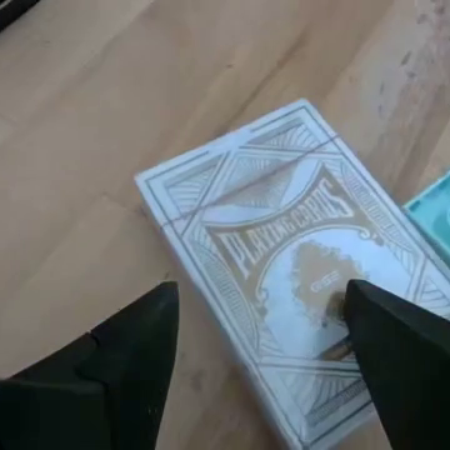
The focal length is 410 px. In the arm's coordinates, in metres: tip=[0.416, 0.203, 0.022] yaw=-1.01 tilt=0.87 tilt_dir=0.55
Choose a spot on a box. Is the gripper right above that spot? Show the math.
Box: at (314, 264)
Spot straight below the gripper: (260, 296)
Offset right in the picture: about 0.015 m
Offset up in the picture: about 0.008 m
Picture right, in the arm's axes = (cos(yaw), sin(yaw)) = (cos(-1.01), sin(-1.01)) = (0.532, -0.847)
Picture up, in the arm's axes = (-sin(yaw), cos(yaw)) = (0.847, 0.532)
Move = offset right * picture right + offset up * picture up = 0.015 * (0.532, -0.847) + 0.008 * (0.847, 0.532) = (0.015, -0.008) m
New position = tip + move = (0.416, 0.203) + (0.015, -0.008) = (0.431, 0.195) m
Length of the move = sqrt(0.015^2 + (-0.008)^2) = 0.017 m
Lined up (within 0.02 m)? 0.017 < 0.02, so yes
